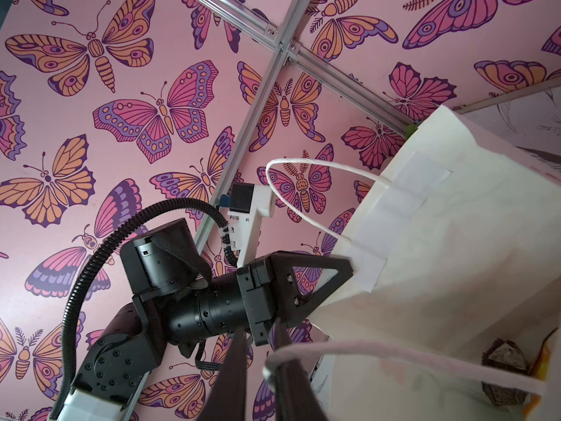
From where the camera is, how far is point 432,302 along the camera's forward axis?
10.50 inches

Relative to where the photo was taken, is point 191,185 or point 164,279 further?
point 191,185

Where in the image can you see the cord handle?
[404, 352]

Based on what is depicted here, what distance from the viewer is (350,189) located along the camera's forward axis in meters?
0.669

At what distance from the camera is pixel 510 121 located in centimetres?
43.4

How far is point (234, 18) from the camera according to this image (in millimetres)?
534

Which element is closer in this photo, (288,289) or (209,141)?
(288,289)

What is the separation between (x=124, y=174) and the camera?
51.7 cm

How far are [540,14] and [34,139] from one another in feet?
2.958

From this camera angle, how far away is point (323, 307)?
259mm

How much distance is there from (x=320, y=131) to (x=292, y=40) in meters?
0.210

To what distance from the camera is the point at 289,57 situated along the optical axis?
1.900 feet

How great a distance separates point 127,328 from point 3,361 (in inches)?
22.42

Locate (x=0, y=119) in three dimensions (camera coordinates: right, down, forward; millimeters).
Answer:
(-600, -182, 447)

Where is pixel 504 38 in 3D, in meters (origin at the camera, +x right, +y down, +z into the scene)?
(0.342, -0.249, 0.396)

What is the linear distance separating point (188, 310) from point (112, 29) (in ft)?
1.979

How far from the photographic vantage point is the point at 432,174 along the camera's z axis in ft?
0.701
